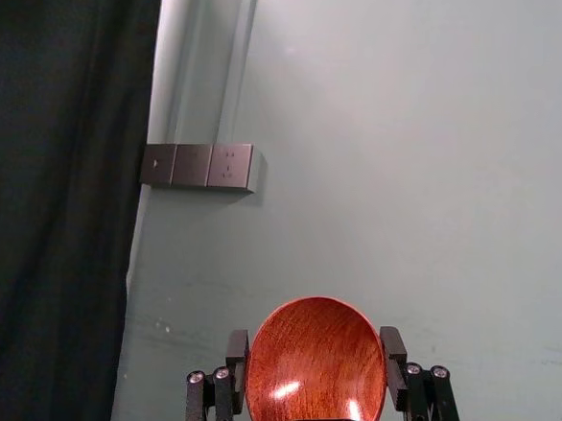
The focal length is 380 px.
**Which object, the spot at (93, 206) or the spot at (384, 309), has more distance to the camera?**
spot at (93, 206)

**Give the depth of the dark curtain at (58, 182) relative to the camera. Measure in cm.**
71.9

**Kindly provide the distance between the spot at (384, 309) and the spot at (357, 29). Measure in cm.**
50.9

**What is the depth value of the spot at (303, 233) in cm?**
68.5

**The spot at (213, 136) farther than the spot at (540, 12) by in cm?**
20.7

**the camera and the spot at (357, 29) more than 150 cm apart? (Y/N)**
N.

